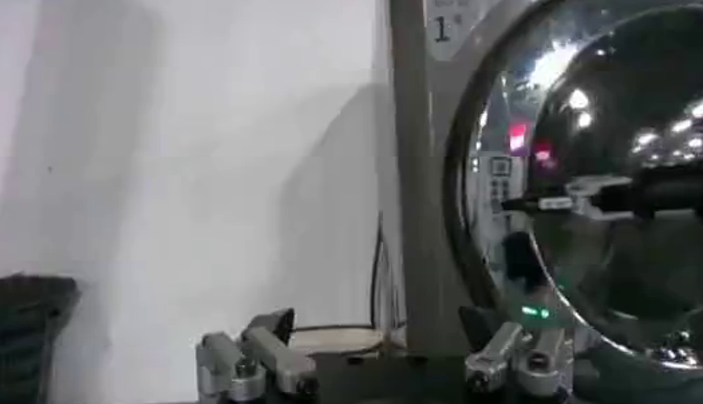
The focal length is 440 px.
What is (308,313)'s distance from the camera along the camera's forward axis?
1428 millimetres

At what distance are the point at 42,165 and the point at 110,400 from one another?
819 millimetres

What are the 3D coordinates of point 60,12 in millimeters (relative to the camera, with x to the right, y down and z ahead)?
(-995, -648, 1547)

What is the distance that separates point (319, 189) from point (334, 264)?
0.250m

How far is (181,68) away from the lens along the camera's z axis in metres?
1.515

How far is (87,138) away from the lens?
1.509 metres

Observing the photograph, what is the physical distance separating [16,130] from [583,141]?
1731mm

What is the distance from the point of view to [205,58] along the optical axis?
151.5 centimetres

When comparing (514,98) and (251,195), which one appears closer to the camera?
(514,98)

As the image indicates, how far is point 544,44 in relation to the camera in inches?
21.78

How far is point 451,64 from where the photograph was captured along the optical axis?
58.8 centimetres

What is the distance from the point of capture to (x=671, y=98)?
569mm

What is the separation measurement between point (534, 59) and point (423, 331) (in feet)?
1.241

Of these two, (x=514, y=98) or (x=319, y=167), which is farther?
(x=319, y=167)

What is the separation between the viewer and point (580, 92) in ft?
1.819

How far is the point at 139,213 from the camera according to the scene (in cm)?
148.1

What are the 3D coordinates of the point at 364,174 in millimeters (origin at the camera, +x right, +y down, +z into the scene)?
(45, -89, 1459)

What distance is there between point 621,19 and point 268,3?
1.239m

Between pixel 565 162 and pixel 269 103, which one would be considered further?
pixel 269 103

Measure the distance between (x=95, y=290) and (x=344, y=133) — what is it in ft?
3.206

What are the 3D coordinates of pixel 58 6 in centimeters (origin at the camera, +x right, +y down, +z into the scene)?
(-100.5, -67.2, 154.9)
